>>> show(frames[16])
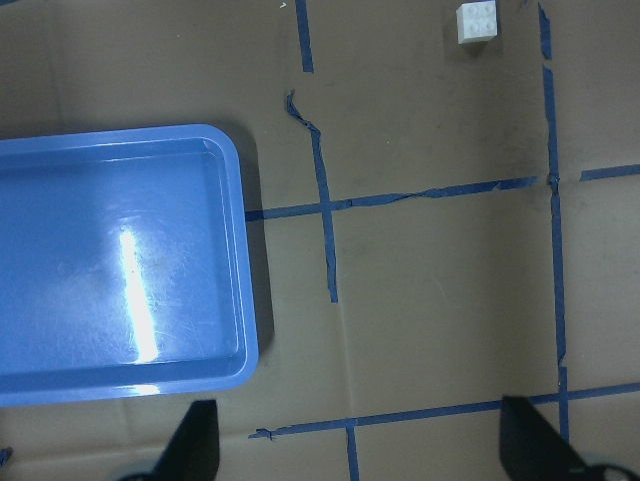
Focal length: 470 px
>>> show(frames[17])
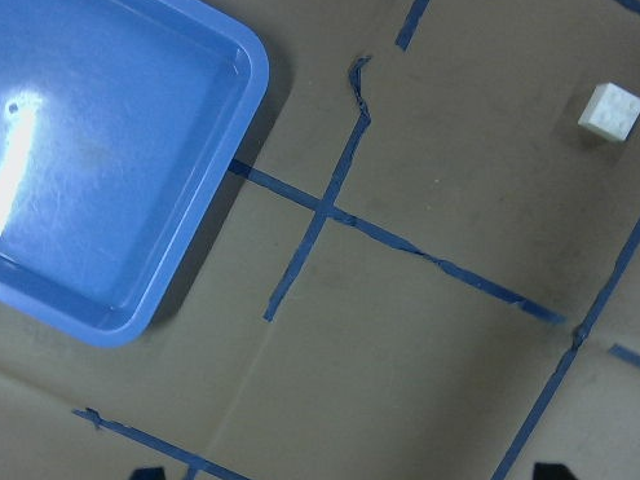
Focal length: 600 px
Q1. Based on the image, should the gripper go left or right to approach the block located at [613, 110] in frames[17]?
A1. right

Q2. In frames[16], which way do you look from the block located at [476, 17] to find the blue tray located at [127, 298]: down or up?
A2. down

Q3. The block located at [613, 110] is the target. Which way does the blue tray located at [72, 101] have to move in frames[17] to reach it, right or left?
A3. right

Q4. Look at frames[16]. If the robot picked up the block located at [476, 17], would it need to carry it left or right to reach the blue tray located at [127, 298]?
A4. left

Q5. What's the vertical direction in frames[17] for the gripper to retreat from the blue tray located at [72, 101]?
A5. down

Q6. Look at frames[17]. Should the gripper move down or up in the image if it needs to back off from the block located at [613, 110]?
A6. down

